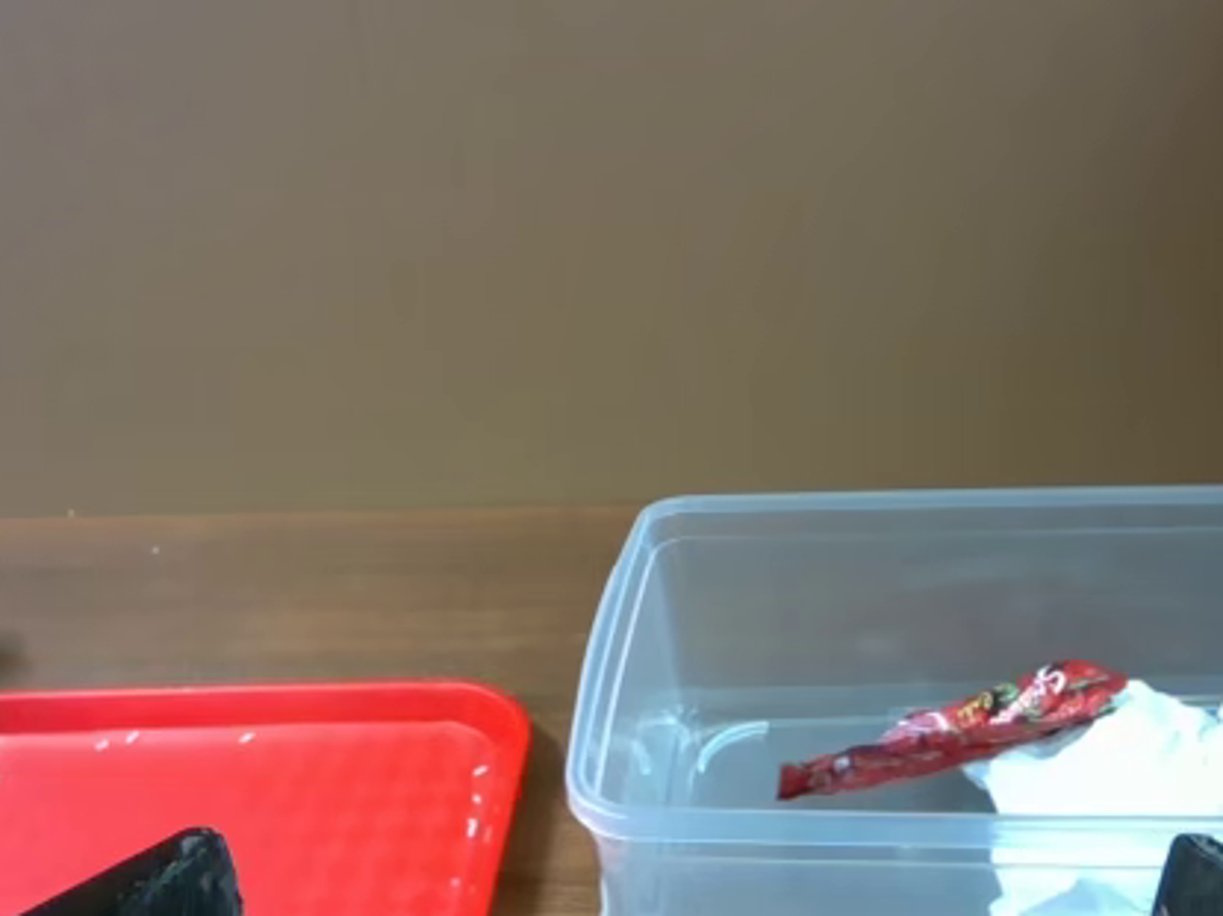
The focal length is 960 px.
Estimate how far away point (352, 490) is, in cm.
64.8
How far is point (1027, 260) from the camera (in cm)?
55.1
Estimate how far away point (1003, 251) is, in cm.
55.0
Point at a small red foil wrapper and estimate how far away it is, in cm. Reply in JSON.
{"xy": [1009, 717], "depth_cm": 36.4}
